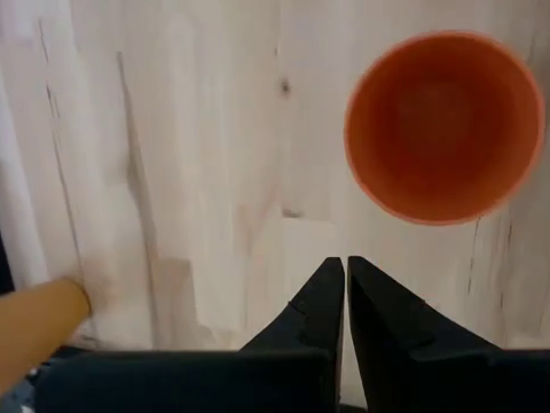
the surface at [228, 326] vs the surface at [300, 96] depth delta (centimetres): 8.1
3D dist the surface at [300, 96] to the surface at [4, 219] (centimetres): 34.4
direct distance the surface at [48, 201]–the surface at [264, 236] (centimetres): 22.4
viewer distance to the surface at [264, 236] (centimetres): 30.7
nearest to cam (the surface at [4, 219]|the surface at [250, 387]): surface at [250, 387]
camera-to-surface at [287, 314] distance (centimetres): 6.9
